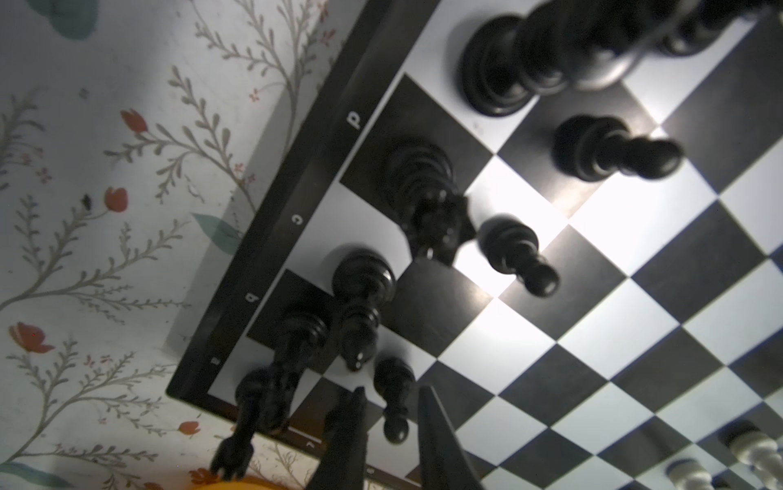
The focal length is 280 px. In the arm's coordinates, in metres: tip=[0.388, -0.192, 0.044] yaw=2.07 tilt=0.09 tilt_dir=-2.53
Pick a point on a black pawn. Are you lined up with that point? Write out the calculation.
Black pawn: at (394, 403)
Going straight down, the gripper lands at: (389, 404)
Gap right in the image ≈ 0.002 m
Gap up in the image ≈ 0.001 m
Image right, in the arm's axes = (cos(yaw), sin(yaw)) = (cos(2.07), sin(2.07)) = (-0.479, 0.878)
Image up, in the arm's axes = (-sin(yaw), cos(yaw)) = (-0.878, -0.479)
Move = gap right · image right + gap up · image up = 0.002 · (-0.479, 0.878) + 0.001 · (-0.878, -0.479) = (-0.002, 0.001) m
Goal = tip + move = (0.388, -0.192) + (-0.002, 0.001) = (0.386, -0.191) m
Distance to move = √((-0.002)² + 0.001²) = 0.002 m
Lined up (within 0.02 m)? 0.002 < 0.02, so yes
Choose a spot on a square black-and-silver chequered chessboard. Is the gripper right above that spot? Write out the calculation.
Square black-and-silver chequered chessboard: at (441, 305)
Going straight down, the gripper lands at: (389, 404)
Gap right in the image ≈ 0.018 m
Gap up in the image ≈ 0.029 m
Image right, in the arm's axes = (cos(yaw), sin(yaw)) = (cos(2.07), sin(2.07)) = (-0.479, 0.878)
Image up, in the arm's axes = (-sin(yaw), cos(yaw)) = (-0.878, -0.479)
Move = gap right · image right + gap up · image up = 0.018 · (-0.479, 0.878) + 0.029 · (-0.878, -0.479) = (-0.034, 0.002) m
Goal = tip + move = (0.388, -0.192) + (-0.034, 0.002) = (0.354, -0.190) m
Distance to move = √((-0.034)² + 0.002²) = 0.034 m
Lined up (within 0.02 m)? 0.034 ≥ 0.02, so no
